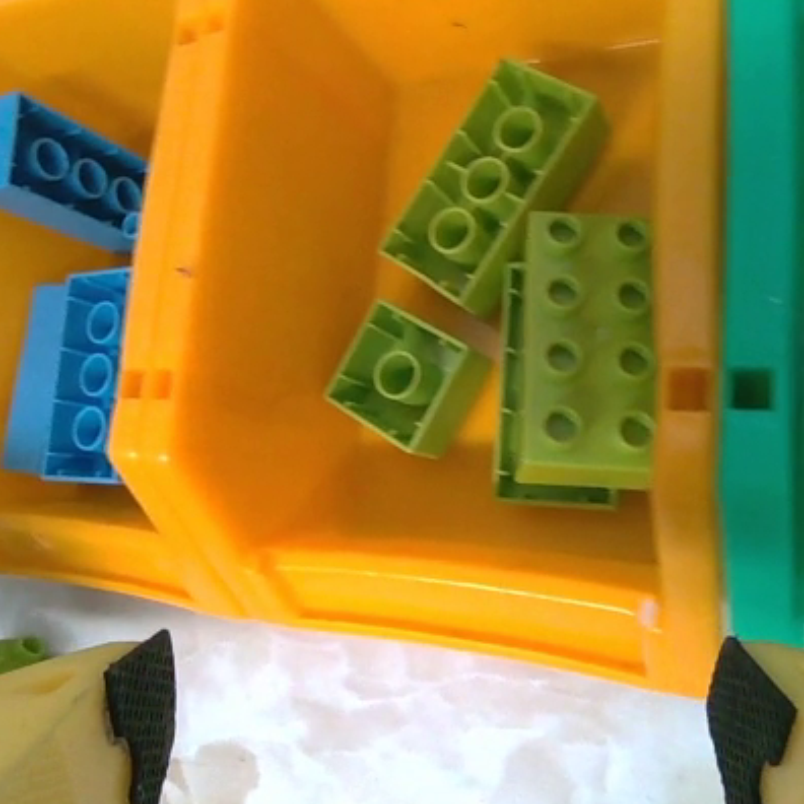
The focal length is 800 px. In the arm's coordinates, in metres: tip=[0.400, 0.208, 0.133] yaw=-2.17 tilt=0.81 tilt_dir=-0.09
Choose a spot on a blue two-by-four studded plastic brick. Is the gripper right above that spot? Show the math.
Blue two-by-four studded plastic brick: pixel (39, 167)
Going straight down, the gripper lands at: (611, 634)
Offset right in the picture ≈ -0.170 m
Offset up in the picture ≈ 0.138 m
Picture right, in the arm's axes = (cos(yaw), sin(yaw)) = (cos(-2.17), sin(-2.17)) = (-0.564, -0.826)
Picture up, in the arm's axes = (-sin(yaw), cos(yaw)) = (0.826, -0.564)
Move = offset right · picture right + offset up · picture up = -0.170 · (-0.564, -0.826) + 0.138 · (0.826, -0.564) = (0.210, 0.063) m
Target = tip + move = (0.400, 0.208) + (0.210, 0.063) = (0.610, 0.271) m
Distance to move = √(0.210² + 0.063²) = 0.219 m
Lined up (within 0.02 m)? 0.219 ≥ 0.02, so no
